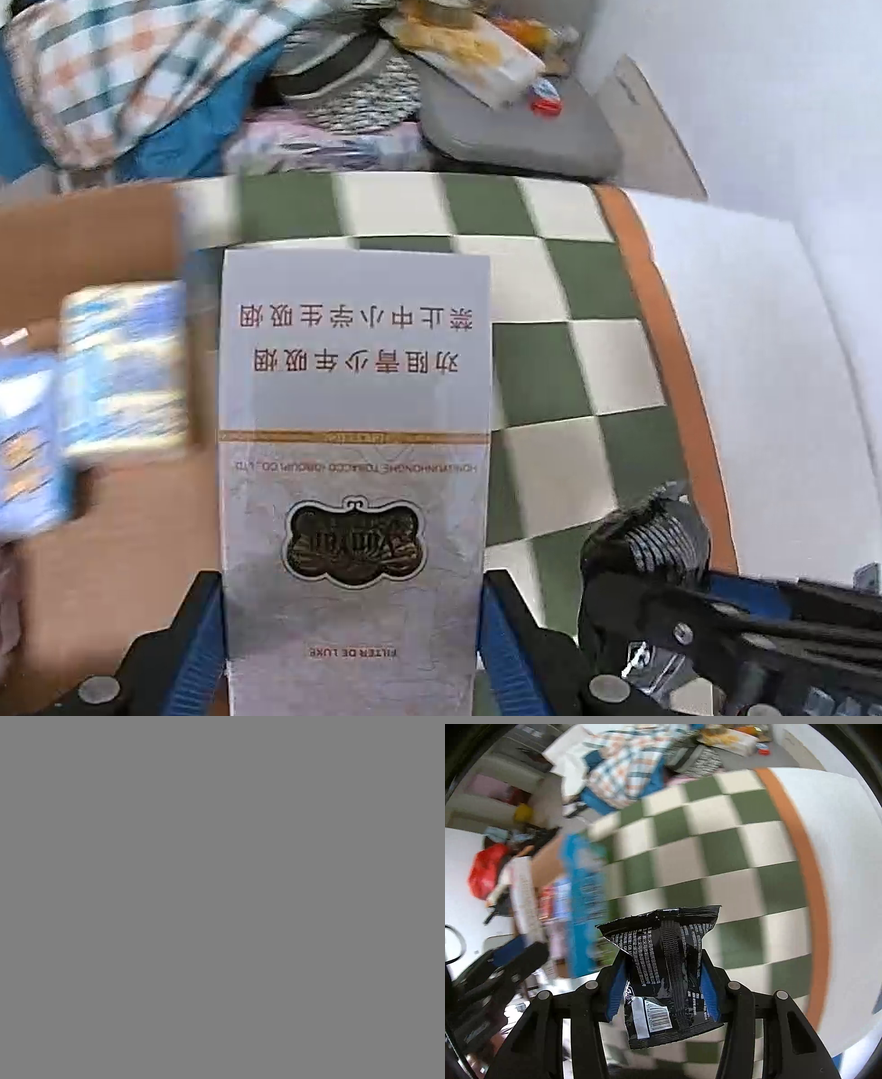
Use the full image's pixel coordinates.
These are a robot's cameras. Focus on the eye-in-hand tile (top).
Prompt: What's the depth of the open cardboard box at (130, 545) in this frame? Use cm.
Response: Close to 26.3 cm.

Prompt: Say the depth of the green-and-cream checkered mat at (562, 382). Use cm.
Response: Roughly 41.5 cm.

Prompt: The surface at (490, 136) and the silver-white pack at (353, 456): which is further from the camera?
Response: The surface at (490, 136) is further.

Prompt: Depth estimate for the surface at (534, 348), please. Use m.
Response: It's 0.416 m away.

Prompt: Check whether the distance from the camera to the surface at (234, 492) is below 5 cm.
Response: nope

